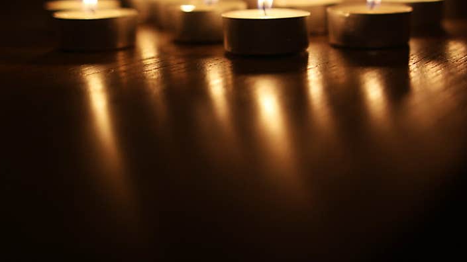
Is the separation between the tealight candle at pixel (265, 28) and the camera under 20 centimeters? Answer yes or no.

no

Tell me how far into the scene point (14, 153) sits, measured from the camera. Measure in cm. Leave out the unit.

35.9

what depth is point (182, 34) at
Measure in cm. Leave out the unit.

53.0

